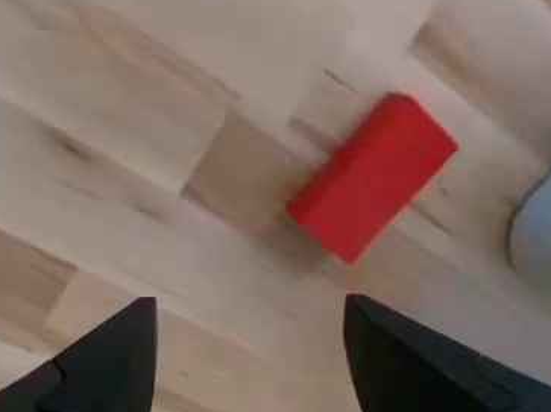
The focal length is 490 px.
(1) Measure the straight-line distance from pixel (541,190) to pixel (448,121). Report lengths in centimetres.
Solution: About 5.4 cm
(2) depth from camera for pixel (541,190)
Report lengths in centimetres.
Solution: About 22.6 cm
(3) Where along the depth axis is the red block at (369,174), counting from the camera in centimetres?
Solution: About 18.8 cm
(4) How far is pixel (23,226) from me, looking through this camera in centimetres?
Solution: About 17.4 cm
(5) What's the distance from my viewpoint to pixel (2,156) in centimetres?
Solution: About 16.5 cm
(6) What distance is pixel (141,187) from the camera at in centimetres?
Solution: About 18.2 cm
